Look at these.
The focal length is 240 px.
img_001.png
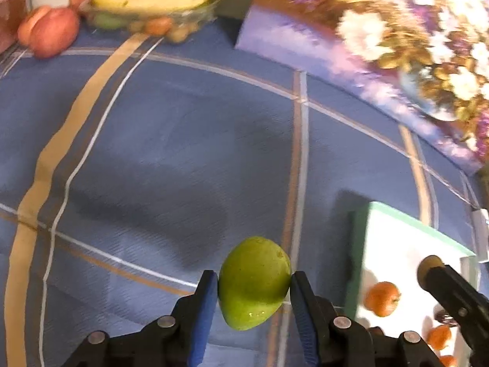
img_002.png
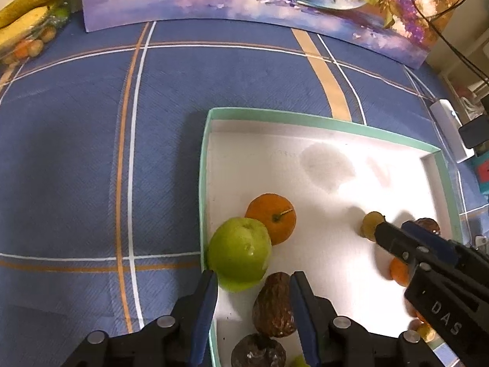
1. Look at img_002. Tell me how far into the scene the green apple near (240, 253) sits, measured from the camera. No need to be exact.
Maybe 5 inches.
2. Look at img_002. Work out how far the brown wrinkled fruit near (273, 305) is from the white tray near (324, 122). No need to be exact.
Estimated: 6 inches.
